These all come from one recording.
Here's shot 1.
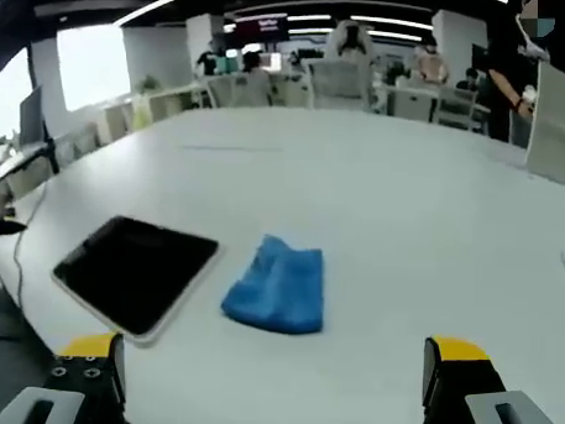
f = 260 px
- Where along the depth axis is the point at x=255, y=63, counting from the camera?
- around 226.6 cm
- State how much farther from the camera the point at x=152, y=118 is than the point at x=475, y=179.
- around 296.4 cm
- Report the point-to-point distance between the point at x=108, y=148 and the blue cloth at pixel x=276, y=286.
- around 93.0 cm
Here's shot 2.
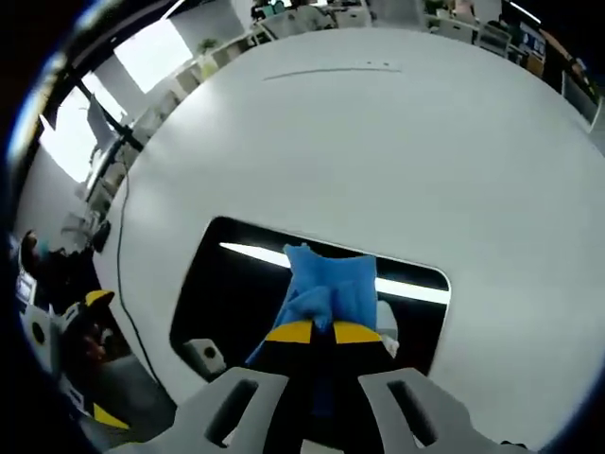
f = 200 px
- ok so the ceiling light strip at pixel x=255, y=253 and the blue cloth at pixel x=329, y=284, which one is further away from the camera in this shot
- the ceiling light strip
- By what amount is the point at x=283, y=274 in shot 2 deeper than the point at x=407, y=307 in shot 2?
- around 3.4 cm
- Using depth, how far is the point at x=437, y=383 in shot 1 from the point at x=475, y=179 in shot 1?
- around 61.4 cm
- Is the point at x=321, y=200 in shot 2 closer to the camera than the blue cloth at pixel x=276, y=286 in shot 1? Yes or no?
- yes
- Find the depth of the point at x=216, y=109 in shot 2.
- around 34.2 cm
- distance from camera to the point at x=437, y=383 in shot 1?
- around 6.6 cm
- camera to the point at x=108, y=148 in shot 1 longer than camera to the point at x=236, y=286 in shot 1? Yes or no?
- yes
